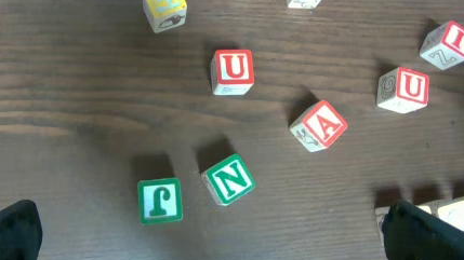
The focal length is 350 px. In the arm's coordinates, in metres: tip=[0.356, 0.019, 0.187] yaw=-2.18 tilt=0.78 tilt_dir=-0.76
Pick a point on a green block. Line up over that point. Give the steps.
Green block: pixel (159, 190)
Spot straight below the gripper: (172, 215)
Offset right in the picture ≈ -0.011 m
Offset up in the picture ≈ 0.017 m
Picture right, in the arm's axes = (cos(yaw), sin(yaw)) = (cos(-2.18), sin(-2.18)) = (-0.572, -0.820)
Picture up, in the arm's axes = (-sin(yaw), cos(yaw)) = (0.820, -0.572)
Move = offset right * picture right + offset up * picture up = -0.011 * (-0.572, -0.820) + 0.017 * (0.820, -0.572) = (0.020, -0.001) m
New position = tip + move = (0.356, 0.019) + (0.020, -0.001) = (0.376, 0.018) m
Length of the move = sqrt(0.020^2 + (-0.001)^2) = 0.02002 m
Already lined up (within 0.02 m)? 0.02002 >= 0.02, so no
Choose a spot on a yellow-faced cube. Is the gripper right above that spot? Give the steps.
Yellow-faced cube: pixel (164, 3)
Spot straight below the gripper: (172, 215)
Offset right in the picture ≈ -0.014 m
Offset up in the picture ≈ 0.168 m
Picture right, in the arm's axes = (cos(yaw), sin(yaw)) = (cos(-2.18), sin(-2.18)) = (-0.572, -0.820)
Picture up, in the arm's axes = (-sin(yaw), cos(yaw)) = (0.820, -0.572)
Move = offset right * picture right + offset up * picture up = -0.014 * (-0.572, -0.820) + 0.168 * (0.820, -0.572) = (0.146, -0.085) m
New position = tip + move = (0.356, 0.019) + (0.146, -0.085) = (0.502, -0.066) m
Length of the move = sqrt(0.146^2 + (-0.085)^2) = 0.169 m
Lined up (within 0.02 m)? 0.169 >= 0.02, so no
